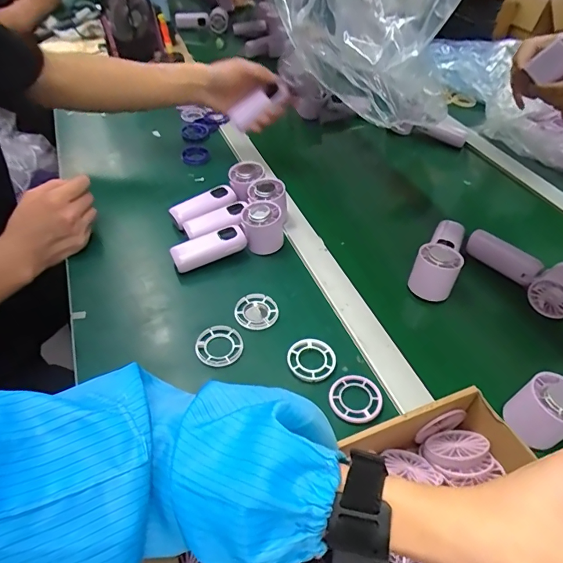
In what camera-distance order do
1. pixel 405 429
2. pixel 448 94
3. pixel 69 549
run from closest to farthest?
pixel 69 549 → pixel 405 429 → pixel 448 94

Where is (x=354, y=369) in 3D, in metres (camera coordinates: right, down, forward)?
(0.080, 0.097, 0.476)

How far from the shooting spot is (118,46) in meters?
1.106

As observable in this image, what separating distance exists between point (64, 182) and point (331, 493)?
19.93 inches

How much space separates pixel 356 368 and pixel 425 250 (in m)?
0.186

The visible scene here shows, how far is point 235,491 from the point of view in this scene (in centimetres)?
23.7

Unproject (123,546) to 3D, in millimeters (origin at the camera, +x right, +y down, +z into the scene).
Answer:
(-87, 147, 238)

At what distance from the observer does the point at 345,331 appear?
1.676 ft

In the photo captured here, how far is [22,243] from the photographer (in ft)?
1.773

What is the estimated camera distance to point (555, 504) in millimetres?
213

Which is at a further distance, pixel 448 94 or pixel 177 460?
pixel 448 94

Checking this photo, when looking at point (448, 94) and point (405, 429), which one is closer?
point (405, 429)

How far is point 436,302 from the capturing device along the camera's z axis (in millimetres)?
563

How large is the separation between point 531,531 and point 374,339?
303mm

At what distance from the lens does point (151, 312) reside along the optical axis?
51.8 cm

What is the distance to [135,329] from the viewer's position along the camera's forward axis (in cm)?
49.5

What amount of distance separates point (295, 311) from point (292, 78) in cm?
36.7

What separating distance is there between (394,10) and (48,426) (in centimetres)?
33.8

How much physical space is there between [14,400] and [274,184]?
18.53 inches

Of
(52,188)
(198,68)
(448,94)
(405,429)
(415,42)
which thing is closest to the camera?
(415,42)

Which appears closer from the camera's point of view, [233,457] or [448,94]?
[233,457]

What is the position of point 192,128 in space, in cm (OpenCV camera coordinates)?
(-17.9, -30.7, 86.4)

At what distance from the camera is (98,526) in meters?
0.235
